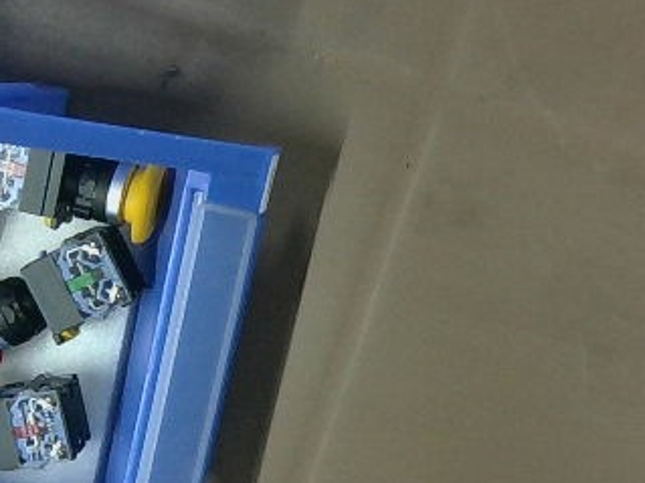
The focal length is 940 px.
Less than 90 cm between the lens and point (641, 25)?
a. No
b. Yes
b
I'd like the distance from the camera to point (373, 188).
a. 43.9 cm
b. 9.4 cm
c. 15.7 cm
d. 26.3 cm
a
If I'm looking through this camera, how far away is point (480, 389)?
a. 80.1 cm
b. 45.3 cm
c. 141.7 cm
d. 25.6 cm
b
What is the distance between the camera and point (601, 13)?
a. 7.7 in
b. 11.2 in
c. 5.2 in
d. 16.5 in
d
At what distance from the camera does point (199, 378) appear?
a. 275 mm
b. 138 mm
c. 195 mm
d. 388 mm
d
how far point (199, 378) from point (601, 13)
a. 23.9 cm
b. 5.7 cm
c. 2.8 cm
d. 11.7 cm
a
